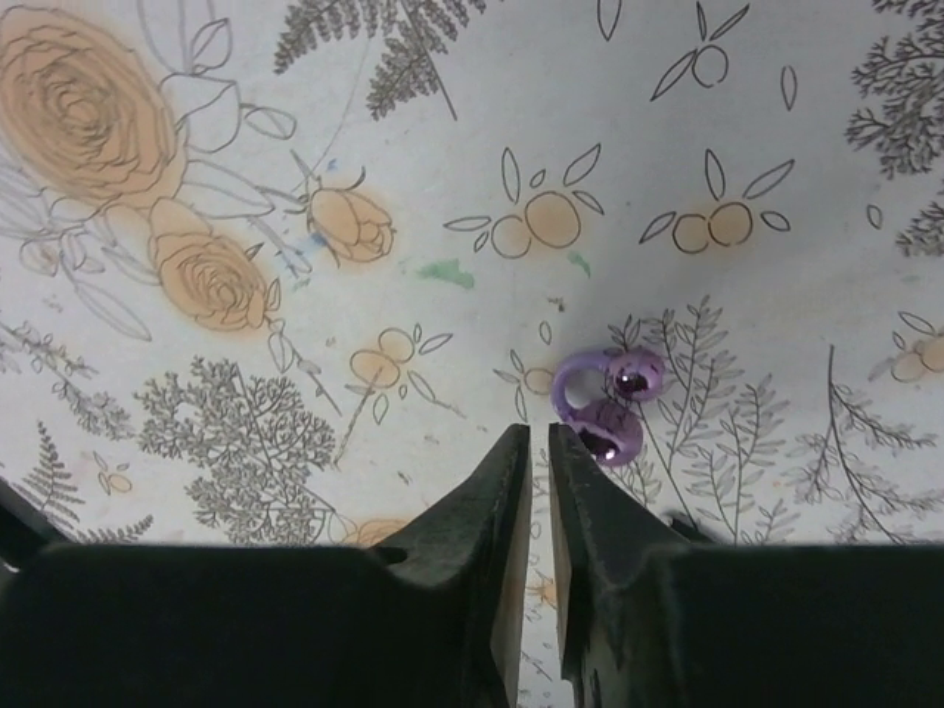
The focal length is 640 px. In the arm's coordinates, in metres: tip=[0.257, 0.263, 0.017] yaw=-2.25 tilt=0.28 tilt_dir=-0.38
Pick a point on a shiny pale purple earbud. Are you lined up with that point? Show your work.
Shiny pale purple earbud: at (604, 421)
Spot straight below the gripper: (545, 396)
Gap right in the picture ≈ 0.015 m
Gap up in the picture ≈ -0.003 m
Picture right, in the arm's axes = (cos(yaw), sin(yaw)) = (cos(-2.25), sin(-2.25)) = (-0.628, -0.778)
Picture up, in the arm's axes = (-sin(yaw), cos(yaw)) = (0.778, -0.628)
Move = gap right · picture right + gap up · picture up = 0.015 · (-0.628, -0.778) + (-0.003) · (0.778, -0.628) = (-0.012, -0.010) m
New position = tip + move = (0.257, 0.263) + (-0.012, -0.010) = (0.245, 0.253) m
Length of the move = √((-0.012)² + (-0.010)²) = 0.016 m
Lined up (within 0.02 m)? 0.016 < 0.02, so yes
